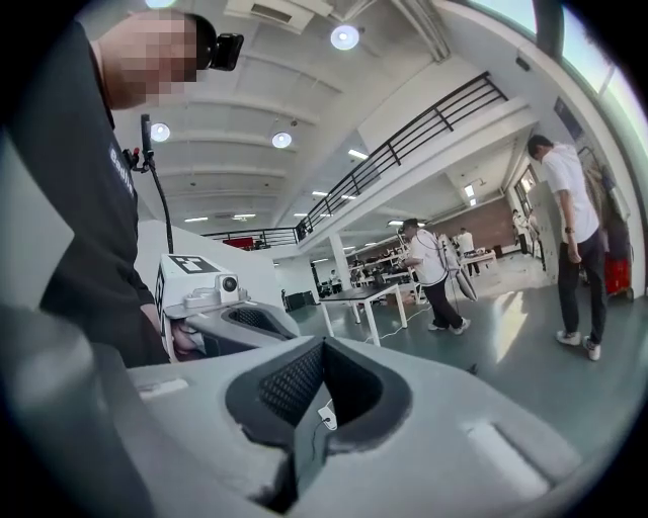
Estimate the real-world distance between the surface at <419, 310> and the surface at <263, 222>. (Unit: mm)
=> Approx. 8933 mm
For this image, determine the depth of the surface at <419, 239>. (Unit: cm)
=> Approx. 177.1 cm
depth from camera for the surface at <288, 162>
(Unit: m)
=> Approx. 5.664 m
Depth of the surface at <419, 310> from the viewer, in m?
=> Approx. 2.609 m
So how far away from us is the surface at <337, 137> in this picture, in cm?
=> Approx. 384.1 cm
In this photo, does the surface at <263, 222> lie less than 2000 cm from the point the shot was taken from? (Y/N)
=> Y
